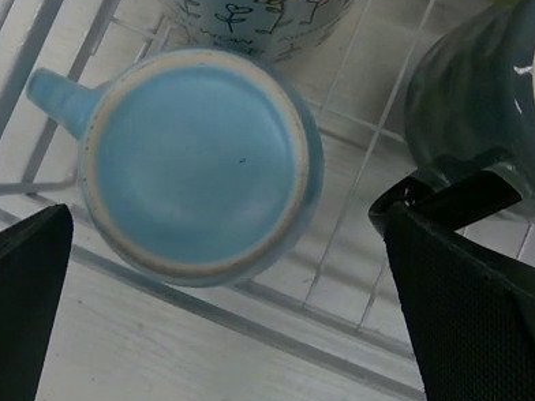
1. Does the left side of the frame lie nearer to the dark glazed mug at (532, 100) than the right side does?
No.
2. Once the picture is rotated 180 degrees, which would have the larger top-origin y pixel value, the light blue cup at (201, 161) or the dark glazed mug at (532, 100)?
The dark glazed mug.
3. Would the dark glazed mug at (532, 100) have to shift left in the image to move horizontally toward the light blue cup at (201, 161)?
Yes.
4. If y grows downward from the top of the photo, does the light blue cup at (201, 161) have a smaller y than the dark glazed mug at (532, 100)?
No.
